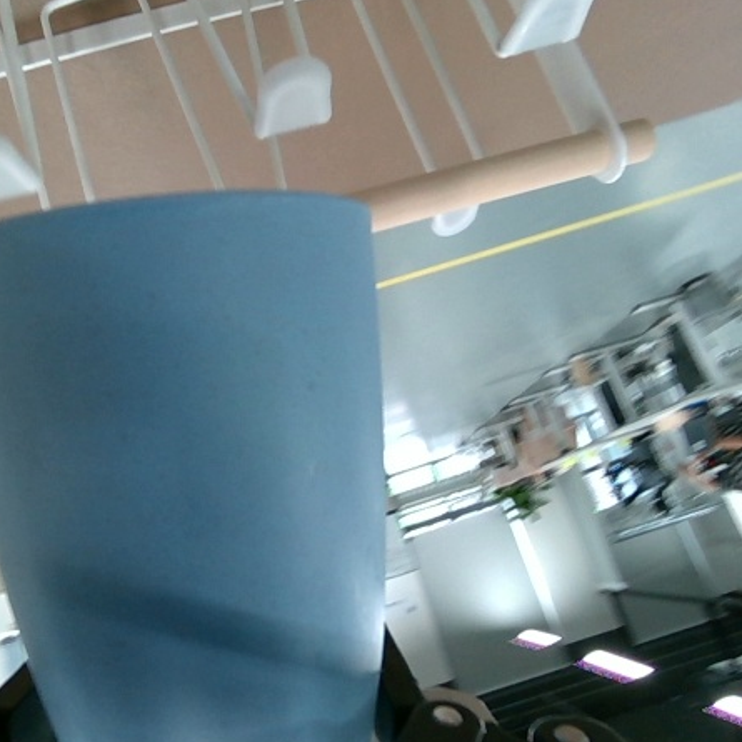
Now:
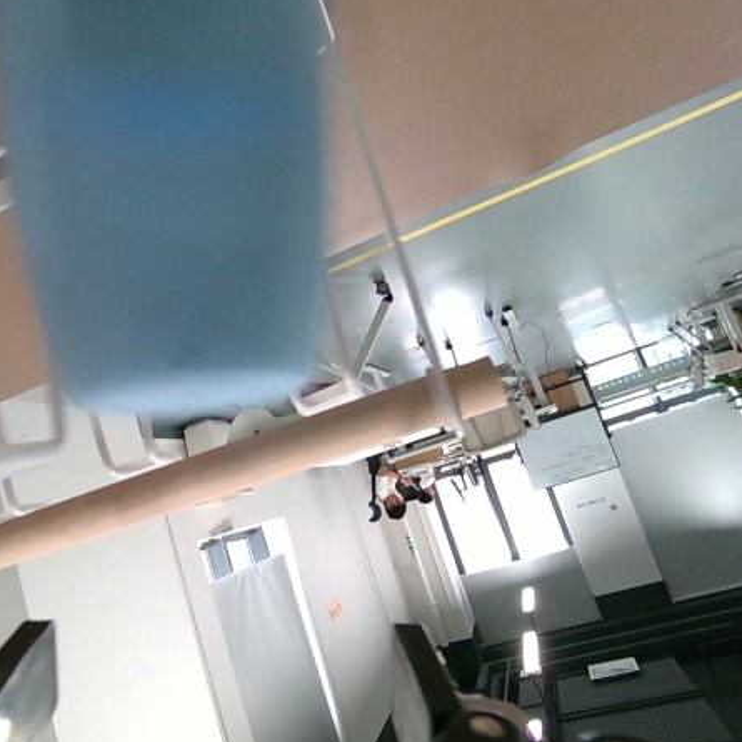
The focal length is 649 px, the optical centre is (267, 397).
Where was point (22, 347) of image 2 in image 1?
out of view
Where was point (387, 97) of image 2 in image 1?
[406, 62]
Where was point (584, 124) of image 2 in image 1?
[512, 148]
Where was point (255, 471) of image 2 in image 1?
[450, 197]
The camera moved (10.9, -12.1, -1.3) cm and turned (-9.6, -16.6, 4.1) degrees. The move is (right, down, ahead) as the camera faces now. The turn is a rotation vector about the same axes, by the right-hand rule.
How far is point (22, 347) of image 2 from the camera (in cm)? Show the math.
Same point in image 1: out of view, so can't triangulate
Depth ≈ 48.7 cm
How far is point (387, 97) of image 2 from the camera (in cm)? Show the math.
Same point in image 1: (406, 62)
Lens distortion: small
Corrected for the turn = (406, 62) rotated by (9.6, 16.6, -4.1) degrees = (618, -162)
Parallax in y = -162 − 97 = -259 px
Pixels from centre = -162 − 397 = -559 px
Depth = (focal length × move down − pixels from centre × move ahead) ÷ parallax = (649 × (-12.1) − (-559) × (-1.3)) ÷ (-259) = (-7852.9 − 726.7) ÷ (-259) = -8579.6 ÷ (-259) = 33.1 cm
